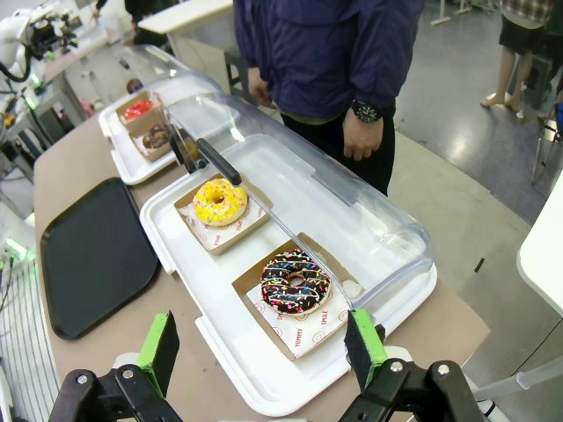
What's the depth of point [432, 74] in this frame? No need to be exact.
202 cm
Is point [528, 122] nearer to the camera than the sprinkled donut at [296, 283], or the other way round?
the sprinkled donut at [296, 283]
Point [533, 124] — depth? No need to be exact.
143 cm
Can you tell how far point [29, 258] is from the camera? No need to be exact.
95 cm
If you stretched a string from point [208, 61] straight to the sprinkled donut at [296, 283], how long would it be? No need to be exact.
146 cm
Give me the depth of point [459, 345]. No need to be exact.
35 cm
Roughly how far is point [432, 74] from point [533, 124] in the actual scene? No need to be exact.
87 cm
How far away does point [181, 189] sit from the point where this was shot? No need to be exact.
58 cm
